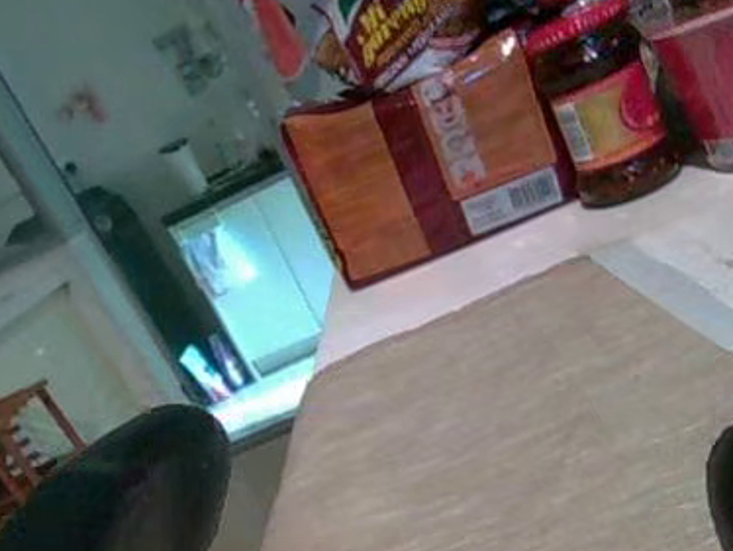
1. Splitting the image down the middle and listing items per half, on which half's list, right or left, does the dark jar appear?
Right
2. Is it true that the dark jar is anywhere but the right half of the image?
No
